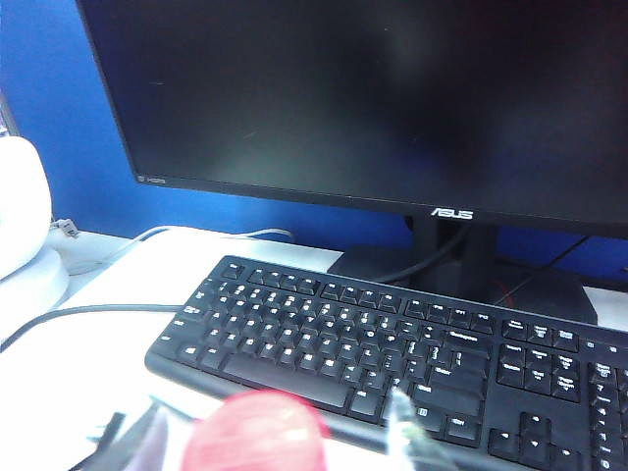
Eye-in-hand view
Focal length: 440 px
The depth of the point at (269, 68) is thirty-four centimetres.
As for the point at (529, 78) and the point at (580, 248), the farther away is the point at (580, 248).
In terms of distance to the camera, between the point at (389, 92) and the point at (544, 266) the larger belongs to the point at (544, 266).
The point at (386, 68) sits thirty centimetres from the camera.
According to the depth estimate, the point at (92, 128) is sixty-five centimetres from the camera.
